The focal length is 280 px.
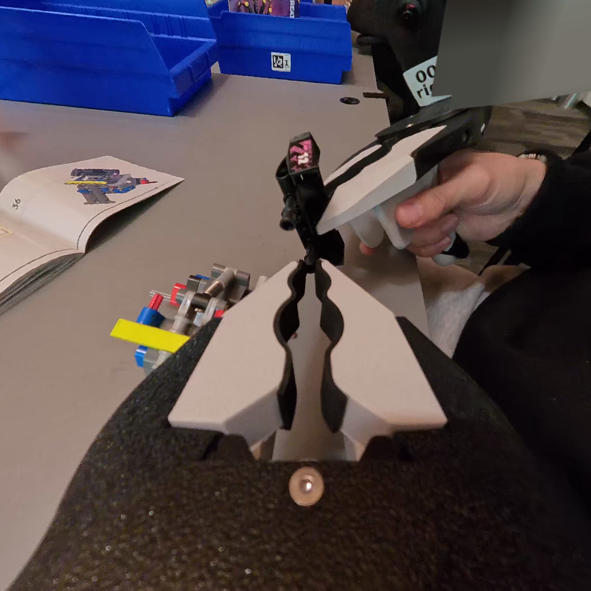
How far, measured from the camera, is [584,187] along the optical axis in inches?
7.68

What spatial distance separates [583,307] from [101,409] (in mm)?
305

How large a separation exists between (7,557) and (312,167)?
217 mm

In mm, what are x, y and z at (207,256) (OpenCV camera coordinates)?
(-74, -34, 244)

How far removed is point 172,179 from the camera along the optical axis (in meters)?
0.311

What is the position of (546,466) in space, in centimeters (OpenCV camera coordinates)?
(12.6, 8.5, 13.6)

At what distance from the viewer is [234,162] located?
13.46 inches

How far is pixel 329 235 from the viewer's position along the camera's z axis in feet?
0.529

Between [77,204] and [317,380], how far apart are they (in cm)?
25.3

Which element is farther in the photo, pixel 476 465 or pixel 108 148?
pixel 108 148

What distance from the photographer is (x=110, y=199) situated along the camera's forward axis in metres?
0.265

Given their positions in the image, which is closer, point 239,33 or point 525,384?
point 525,384

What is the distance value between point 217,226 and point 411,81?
0.198 metres

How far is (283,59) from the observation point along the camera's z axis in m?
0.588

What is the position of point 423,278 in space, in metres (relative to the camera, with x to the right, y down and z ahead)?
(0.149, -0.021, 0.321)

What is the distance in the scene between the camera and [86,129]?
37.9 cm

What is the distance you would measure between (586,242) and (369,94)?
0.440m

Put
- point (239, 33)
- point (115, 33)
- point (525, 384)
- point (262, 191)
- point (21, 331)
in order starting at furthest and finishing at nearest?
point (239, 33), point (115, 33), point (262, 191), point (21, 331), point (525, 384)

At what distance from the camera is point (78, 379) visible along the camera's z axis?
0.178 metres

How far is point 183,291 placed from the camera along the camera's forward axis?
0.475 ft

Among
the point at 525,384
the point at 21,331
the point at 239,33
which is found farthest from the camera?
the point at 239,33

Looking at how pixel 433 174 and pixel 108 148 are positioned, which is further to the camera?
pixel 108 148

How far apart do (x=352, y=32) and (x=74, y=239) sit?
3.404 ft
